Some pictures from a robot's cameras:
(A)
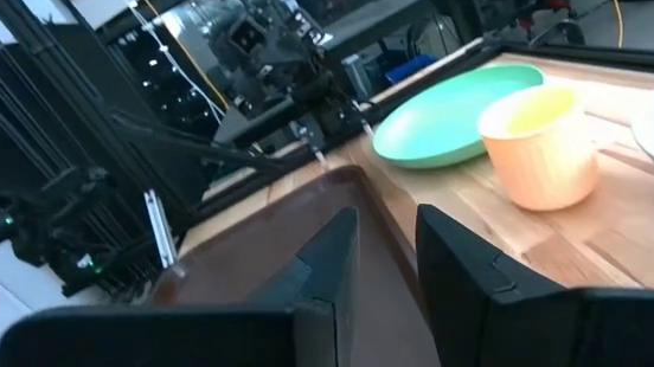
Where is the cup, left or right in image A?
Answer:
right
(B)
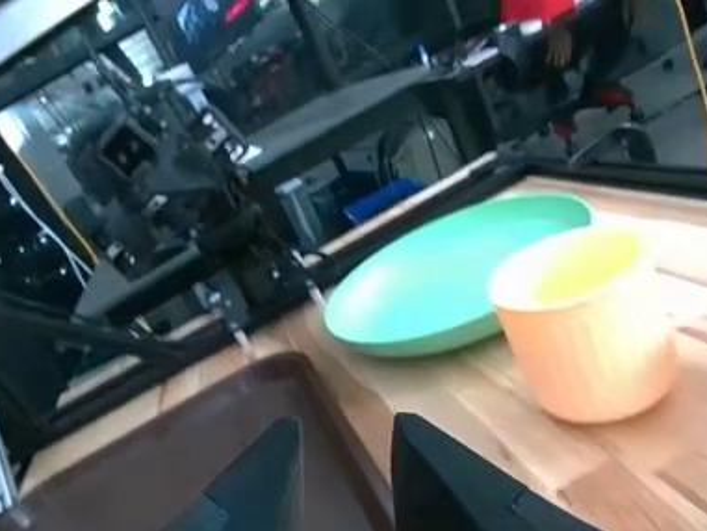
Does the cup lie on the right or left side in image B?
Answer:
right
